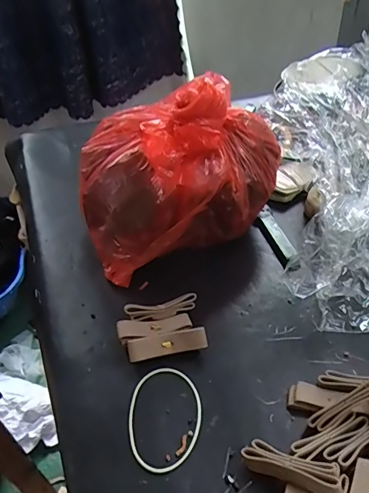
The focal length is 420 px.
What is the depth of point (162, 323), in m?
0.367
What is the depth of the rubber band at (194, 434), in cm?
33.0
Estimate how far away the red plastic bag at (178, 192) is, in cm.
45.2
